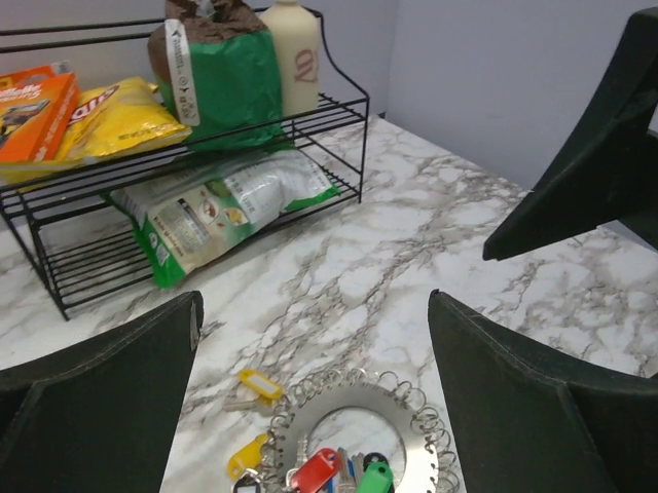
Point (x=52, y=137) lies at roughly 409 millimetres from the camera.
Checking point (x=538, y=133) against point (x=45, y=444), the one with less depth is point (x=45, y=444).
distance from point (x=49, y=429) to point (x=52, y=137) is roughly 440 millimetres
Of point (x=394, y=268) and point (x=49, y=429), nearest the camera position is point (x=49, y=429).
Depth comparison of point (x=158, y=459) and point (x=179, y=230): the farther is point (x=179, y=230).
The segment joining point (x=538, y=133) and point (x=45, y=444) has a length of 781 millimetres.
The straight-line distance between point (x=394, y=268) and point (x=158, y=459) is 441 millimetres.
